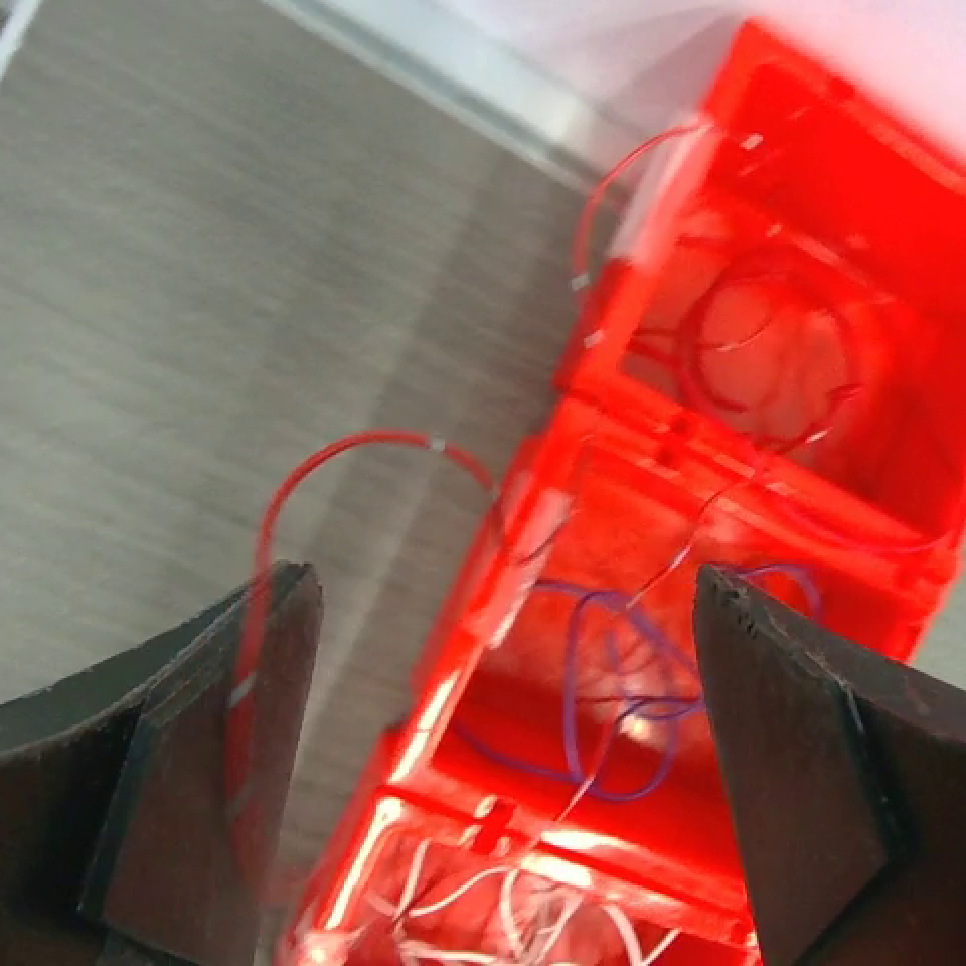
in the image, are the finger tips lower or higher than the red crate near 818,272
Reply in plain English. In the image, the finger tips appear lower than the red crate near 818,272.
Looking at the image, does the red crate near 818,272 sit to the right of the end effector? Yes
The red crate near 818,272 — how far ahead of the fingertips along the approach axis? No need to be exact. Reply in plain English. The red crate near 818,272: 186mm.
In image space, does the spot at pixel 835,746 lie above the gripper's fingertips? No.
